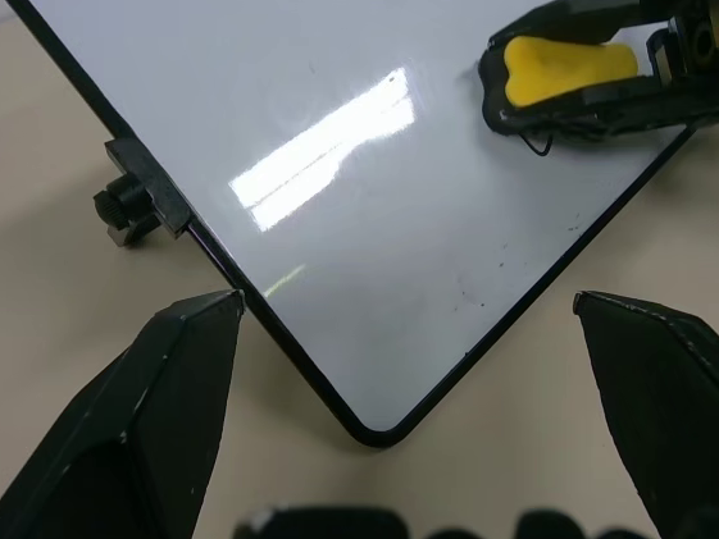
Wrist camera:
What's the depth of the point at (96,60) in this frame? Round it. Write numbers in words. Fifteen centimetres.
What's the depth of the point at (713,100) in this frame? Round it. Write numbers in words. Eighteen centimetres.
What's the depth of the point at (292,95) in this frame? Round it. Write numbers in words. Seventeen centimetres.
What's the depth of the point at (636,108) in this frame? Round it. Write numbers in words. Eighteen centimetres.
What's the depth of the point at (168,60) in this frame? Round it. Write numbers in words. Sixteen centimetres.
What's the depth of the point at (231,245) in this frame? Round it. Write numbers in words. Sixteen centimetres.
Depth to the point at (73,447), please. Round it. Write numbers in words. Six centimetres.
how far apart the point at (168,60) and the point at (713,100)
Round it. Write numbers in words. Nineteen centimetres.
